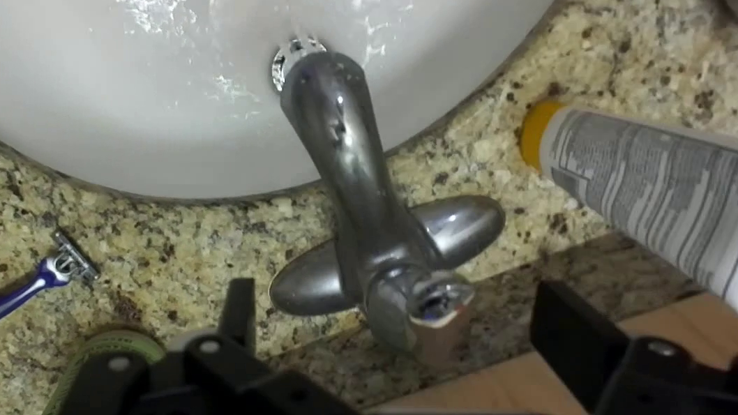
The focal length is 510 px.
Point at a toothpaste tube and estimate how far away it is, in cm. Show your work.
Position in the image: (643, 185)
Edges: (626, 232), (695, 131)
Size in the image = √((695 - 626)² + (232 - 131)²) = 122 px
Real size ≈ 4.8 cm
Distance = focal length × real size / size in the image = 510 × 4.8 / 122 = 20.1 cm
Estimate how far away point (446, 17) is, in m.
0.29
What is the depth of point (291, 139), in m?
0.32
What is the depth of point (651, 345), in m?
0.12
